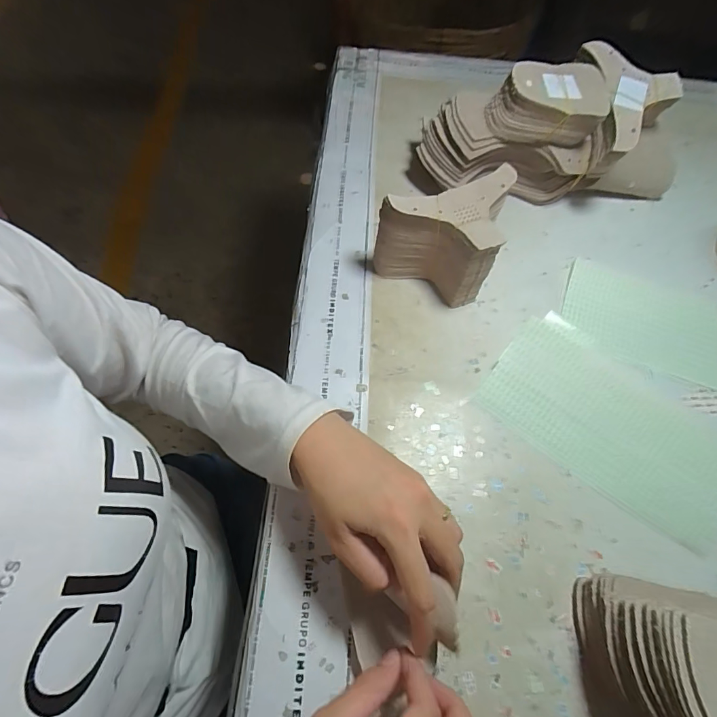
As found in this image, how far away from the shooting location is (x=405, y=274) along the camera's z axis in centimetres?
41.9

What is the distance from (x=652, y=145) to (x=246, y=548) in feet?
2.05

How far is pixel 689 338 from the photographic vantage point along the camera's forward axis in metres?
0.40

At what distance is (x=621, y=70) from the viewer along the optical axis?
0.41 metres

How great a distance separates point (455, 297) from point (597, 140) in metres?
0.23

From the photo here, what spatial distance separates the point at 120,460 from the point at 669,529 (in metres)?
0.38

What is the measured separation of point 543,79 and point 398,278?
0.23 meters

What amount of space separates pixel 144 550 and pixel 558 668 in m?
0.27

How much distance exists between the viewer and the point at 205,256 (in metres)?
1.59

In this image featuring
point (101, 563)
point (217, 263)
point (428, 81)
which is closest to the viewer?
point (101, 563)

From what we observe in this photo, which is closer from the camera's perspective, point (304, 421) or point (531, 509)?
point (304, 421)

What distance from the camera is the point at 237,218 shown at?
5.175 ft

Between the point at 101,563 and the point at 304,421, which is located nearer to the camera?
the point at 101,563

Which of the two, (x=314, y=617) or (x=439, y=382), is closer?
(x=314, y=617)

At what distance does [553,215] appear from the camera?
1.593ft

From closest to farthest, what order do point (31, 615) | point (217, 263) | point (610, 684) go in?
point (31, 615) → point (610, 684) → point (217, 263)

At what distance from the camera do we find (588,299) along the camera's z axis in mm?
422

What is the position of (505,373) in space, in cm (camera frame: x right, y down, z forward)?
(12.7, 1.3, 36.1)

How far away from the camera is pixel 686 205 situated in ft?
1.66

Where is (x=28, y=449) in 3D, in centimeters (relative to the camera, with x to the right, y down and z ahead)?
(-13.8, 3.8, 17.4)

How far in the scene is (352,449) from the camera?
0.869 ft

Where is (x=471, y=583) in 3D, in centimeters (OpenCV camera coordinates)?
(8.0, 15.9, 29.3)

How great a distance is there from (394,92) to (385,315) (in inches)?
14.62
